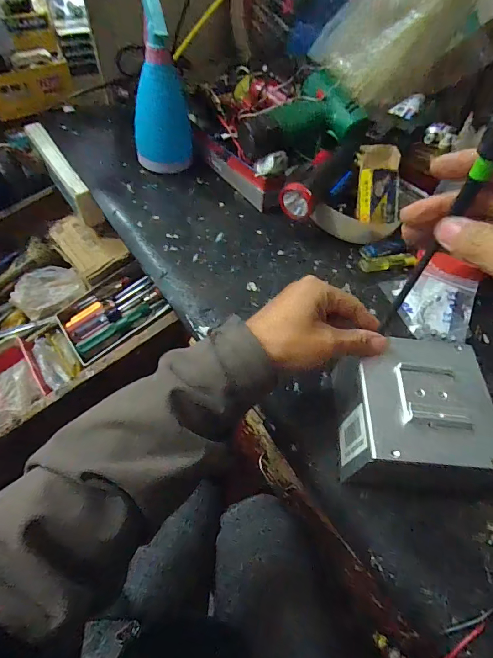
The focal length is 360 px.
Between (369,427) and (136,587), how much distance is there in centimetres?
31.2

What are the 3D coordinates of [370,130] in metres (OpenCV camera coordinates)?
(0.175, -0.281, 0.509)

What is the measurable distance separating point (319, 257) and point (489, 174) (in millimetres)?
283

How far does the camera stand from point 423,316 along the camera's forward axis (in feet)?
1.362

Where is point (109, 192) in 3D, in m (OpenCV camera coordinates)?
(-0.197, -0.196, 0.518)

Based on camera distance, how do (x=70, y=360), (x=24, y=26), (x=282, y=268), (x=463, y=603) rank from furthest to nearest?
(x=24, y=26) > (x=70, y=360) > (x=282, y=268) > (x=463, y=603)

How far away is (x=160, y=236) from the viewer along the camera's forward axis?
478mm

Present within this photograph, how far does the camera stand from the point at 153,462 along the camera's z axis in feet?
0.729

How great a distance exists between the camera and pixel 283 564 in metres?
0.405

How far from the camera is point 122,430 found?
0.763 feet

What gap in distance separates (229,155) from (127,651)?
1.930 ft

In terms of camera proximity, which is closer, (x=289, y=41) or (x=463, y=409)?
(x=463, y=409)

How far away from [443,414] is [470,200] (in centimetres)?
15.4

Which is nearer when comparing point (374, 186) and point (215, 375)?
point (215, 375)

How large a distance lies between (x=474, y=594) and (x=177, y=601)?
0.275m

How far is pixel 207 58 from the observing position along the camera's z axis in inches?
26.88

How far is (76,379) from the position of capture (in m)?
0.464

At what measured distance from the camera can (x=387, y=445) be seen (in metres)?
0.264

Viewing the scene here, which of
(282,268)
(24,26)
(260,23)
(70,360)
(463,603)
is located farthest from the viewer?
(260,23)

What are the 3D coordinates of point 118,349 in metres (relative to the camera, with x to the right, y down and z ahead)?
(-0.169, 0.027, 0.477)

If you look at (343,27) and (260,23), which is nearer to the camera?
(343,27)

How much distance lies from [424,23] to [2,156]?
2.202ft

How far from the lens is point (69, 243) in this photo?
571 millimetres
